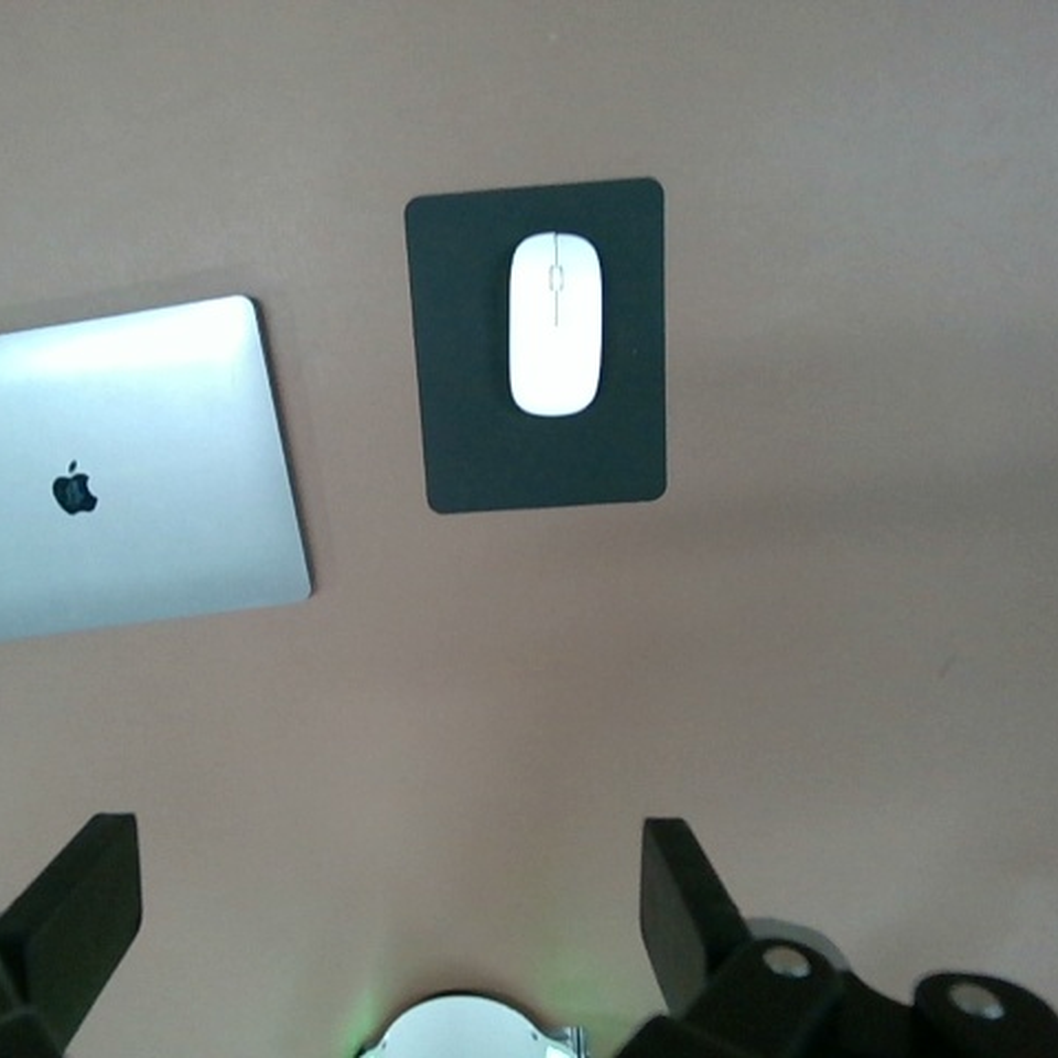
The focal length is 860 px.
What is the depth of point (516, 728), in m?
0.644
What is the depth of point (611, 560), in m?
0.606
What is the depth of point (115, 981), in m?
0.720
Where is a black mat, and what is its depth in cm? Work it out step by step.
Position in the image: (472, 455)
Edges: (533, 189), (553, 506)
Apparent size = √((553 - 533)² + (506 - 189)²) = 318 px
True size ≈ 20.7 cm
Depth = focal length · true size / apparent size = 860 · 20.7 / 318 = 56.0 cm
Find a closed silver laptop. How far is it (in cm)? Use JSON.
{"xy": [73, 468], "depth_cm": 59.1}
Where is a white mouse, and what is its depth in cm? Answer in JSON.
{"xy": [556, 325], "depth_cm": 53.6}
